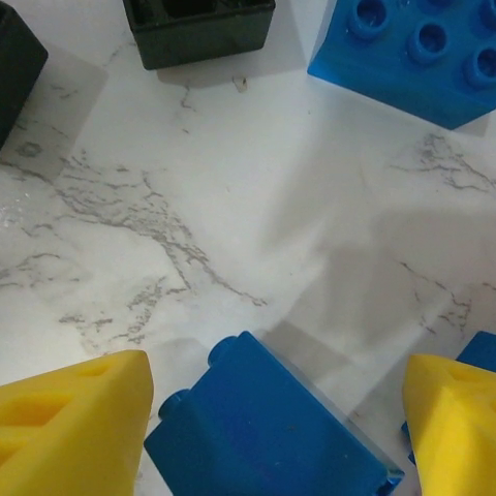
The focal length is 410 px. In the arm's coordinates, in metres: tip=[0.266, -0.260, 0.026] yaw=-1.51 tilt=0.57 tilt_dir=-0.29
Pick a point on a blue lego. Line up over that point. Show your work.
Blue lego: pixel (265, 439)
Where the gripper would land: (277, 372)
Gap right in the image ~ -0.004 m
Gap up in the image ~ -0.012 m
Image right, in the arm's axes = (cos(yaw), sin(yaw)) = (cos(-1.51), sin(-1.51)) = (0.061, -0.998)
Image up, in the arm's axes = (-sin(yaw), cos(yaw)) = (0.998, 0.061)
Move = gap right * image right + gap up * image up = -0.004 * (0.061, -0.998) + (-0.012) * (0.998, 0.061) = (-0.012, 0.003) m
New position = tip + move = (0.266, -0.260) + (-0.012, 0.003) = (0.254, -0.257) m
Length of the move = sqrt((-0.012)**2 + 0.003**2) = 0.012 m
Lined up before the move (within 0.02 m)? 0.012 < 0.02, so yes
